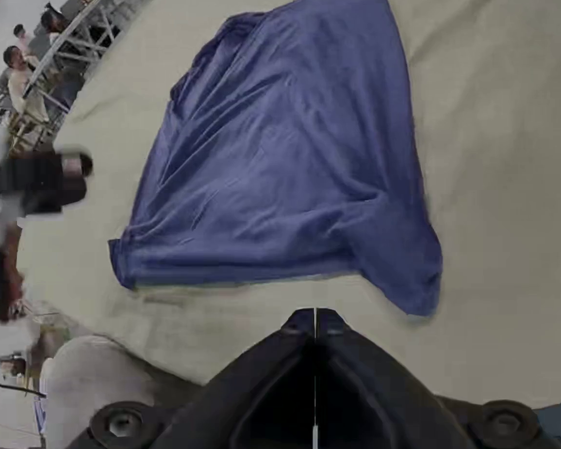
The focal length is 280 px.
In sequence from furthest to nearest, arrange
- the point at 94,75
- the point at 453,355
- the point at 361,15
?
the point at 94,75 > the point at 361,15 > the point at 453,355

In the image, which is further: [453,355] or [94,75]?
[94,75]

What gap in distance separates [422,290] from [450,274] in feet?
0.084

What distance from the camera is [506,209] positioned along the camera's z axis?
0.568ft

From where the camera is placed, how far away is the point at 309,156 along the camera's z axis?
26.7 centimetres

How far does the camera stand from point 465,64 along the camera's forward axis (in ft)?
0.709

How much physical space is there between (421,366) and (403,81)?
26.8 centimetres

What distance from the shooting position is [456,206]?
0.638 feet

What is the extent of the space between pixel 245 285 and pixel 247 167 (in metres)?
0.127

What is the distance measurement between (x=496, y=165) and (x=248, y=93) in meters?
0.298

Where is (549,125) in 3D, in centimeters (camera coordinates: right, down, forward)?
(25.2, -8.6, 16.2)

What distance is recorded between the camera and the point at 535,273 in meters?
0.150

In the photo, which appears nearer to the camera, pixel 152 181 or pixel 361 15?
pixel 361 15

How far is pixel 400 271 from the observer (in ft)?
0.657

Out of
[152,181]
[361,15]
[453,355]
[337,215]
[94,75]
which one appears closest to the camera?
[453,355]

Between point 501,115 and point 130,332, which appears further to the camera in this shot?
point 130,332

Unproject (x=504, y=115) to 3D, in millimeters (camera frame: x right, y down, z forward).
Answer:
(211, -98, 187)

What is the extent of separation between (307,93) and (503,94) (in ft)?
0.709

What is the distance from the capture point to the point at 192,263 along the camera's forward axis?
0.966ft

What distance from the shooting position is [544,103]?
16.7cm

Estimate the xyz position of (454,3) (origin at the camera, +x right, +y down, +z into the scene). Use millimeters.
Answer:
(232, -296, 238)

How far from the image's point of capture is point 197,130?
34.5cm

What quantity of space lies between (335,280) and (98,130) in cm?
69.3
